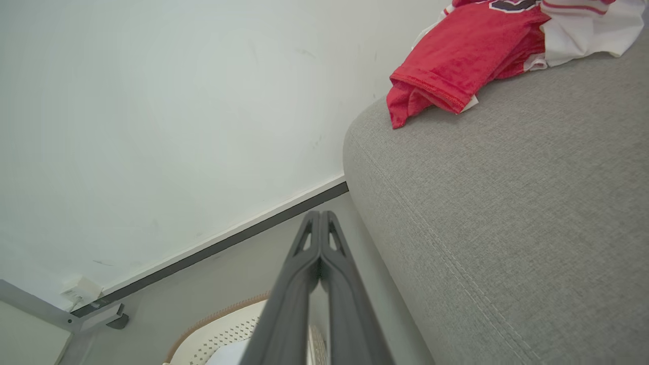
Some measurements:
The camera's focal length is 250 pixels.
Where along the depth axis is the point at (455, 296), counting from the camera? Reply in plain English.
From the look of it, the point at (455, 296) is 20cm from the camera.
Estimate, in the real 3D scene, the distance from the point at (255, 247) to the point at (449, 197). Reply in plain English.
The distance from the point at (255, 247) to the point at (449, 197) is 72cm.
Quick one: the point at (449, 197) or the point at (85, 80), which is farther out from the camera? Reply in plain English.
Between the point at (85, 80) and the point at (449, 197), the greater distance from the camera belongs to the point at (85, 80).
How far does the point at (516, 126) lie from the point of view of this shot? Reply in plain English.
The depth at the point at (516, 126) is 23cm.
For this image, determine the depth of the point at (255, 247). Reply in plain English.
From the look of it, the point at (255, 247) is 84cm from the camera.
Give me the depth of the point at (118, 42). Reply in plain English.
The point at (118, 42) is at a depth of 50cm.
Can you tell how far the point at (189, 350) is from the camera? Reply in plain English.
The point at (189, 350) lies at roughly 49cm from the camera.
